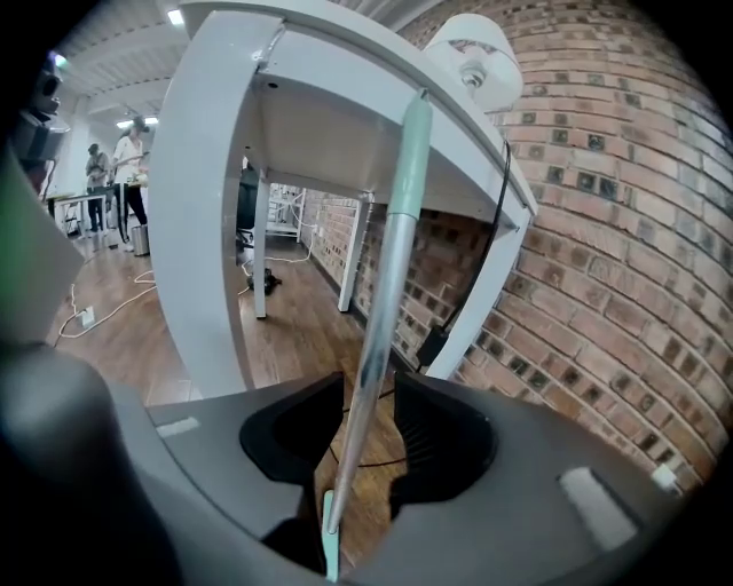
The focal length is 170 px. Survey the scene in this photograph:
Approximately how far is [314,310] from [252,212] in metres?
1.19

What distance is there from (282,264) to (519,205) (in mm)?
1751

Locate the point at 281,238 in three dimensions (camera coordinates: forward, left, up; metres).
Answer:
(2.512, 1.402, 0.786)

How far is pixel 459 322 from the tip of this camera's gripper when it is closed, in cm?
37.4

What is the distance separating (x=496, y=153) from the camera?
147mm

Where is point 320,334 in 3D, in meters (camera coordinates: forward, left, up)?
(0.859, 0.255, -0.245)

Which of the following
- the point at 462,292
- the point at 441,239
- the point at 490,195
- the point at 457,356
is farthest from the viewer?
the point at 441,239

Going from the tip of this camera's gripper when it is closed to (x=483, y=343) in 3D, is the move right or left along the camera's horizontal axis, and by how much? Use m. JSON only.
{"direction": "right", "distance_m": 0.336}

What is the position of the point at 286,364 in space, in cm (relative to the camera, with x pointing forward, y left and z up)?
(64.1, 34.2, -32.1)

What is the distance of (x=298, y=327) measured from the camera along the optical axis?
86.1 cm

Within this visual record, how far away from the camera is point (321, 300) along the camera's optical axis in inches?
46.27

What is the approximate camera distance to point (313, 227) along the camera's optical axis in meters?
1.89

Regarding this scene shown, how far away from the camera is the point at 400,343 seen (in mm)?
738

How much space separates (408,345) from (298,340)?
0.52m

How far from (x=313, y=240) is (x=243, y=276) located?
0.90 meters

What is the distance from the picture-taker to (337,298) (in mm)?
1254

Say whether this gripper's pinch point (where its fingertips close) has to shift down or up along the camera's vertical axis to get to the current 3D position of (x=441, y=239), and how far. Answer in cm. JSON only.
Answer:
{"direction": "up", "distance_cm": 22.0}

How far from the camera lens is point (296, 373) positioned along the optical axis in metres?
0.62

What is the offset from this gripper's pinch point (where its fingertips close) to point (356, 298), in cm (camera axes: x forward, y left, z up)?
(93.6, 6.8, -1.0)

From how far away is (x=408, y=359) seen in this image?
698 millimetres

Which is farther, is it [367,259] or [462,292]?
[367,259]

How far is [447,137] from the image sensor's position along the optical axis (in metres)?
0.12

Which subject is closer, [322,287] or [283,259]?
[322,287]

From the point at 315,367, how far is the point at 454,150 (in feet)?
2.55

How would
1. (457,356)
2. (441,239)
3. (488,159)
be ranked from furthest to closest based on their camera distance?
(441,239)
(457,356)
(488,159)

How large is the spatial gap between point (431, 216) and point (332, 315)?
0.78 metres

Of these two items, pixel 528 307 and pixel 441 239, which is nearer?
pixel 528 307
